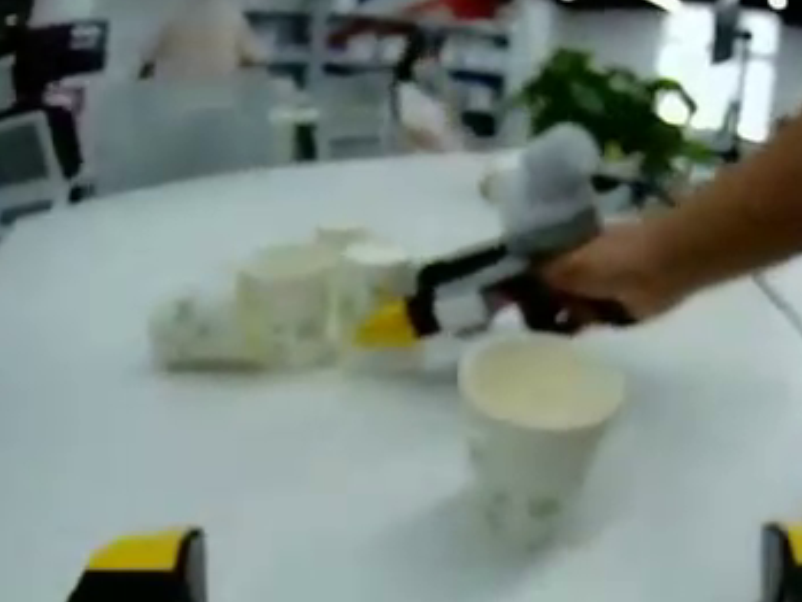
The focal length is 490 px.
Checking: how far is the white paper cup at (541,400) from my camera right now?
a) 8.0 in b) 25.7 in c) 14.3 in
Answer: a
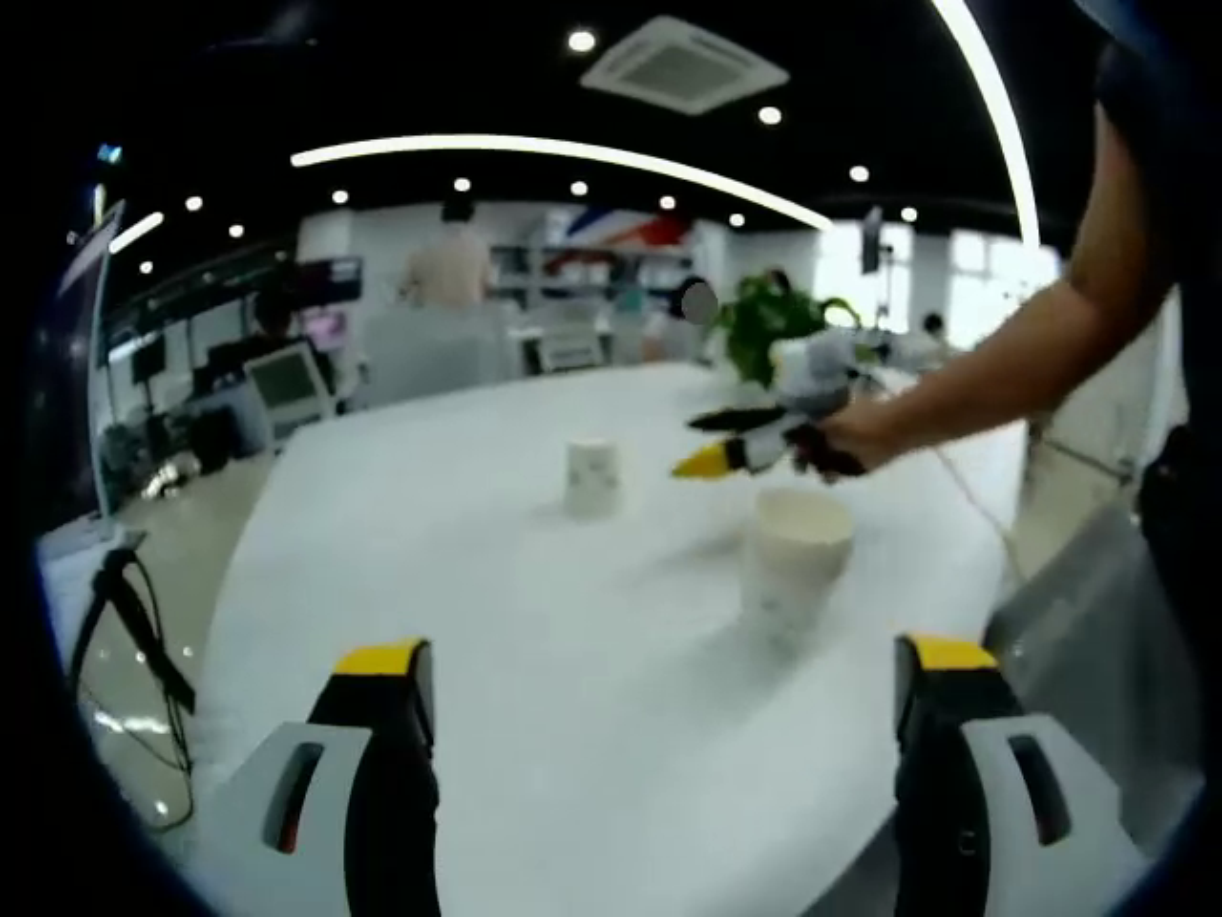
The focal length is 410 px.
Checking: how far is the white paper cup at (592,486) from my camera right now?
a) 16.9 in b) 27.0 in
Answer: a
